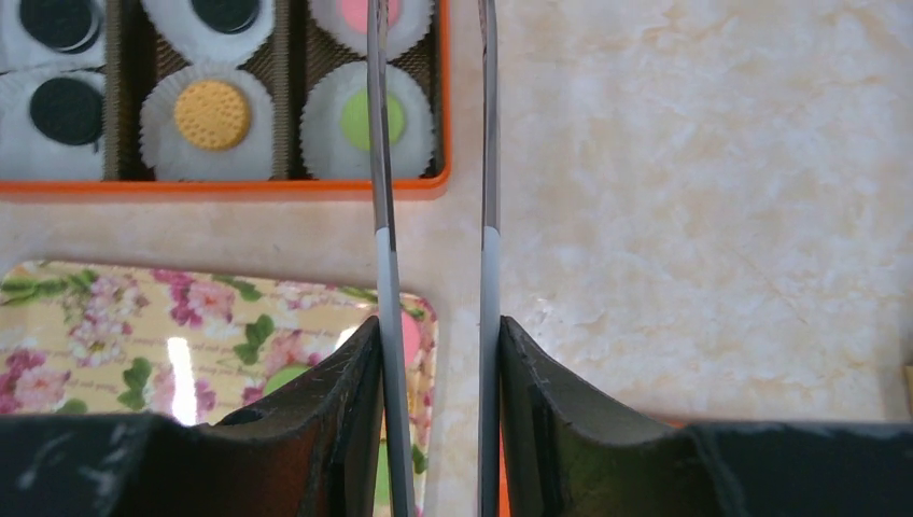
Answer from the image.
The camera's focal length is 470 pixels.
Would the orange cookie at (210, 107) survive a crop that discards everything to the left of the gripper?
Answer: no
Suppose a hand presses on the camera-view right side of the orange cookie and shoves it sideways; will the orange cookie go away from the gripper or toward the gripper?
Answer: away from the gripper
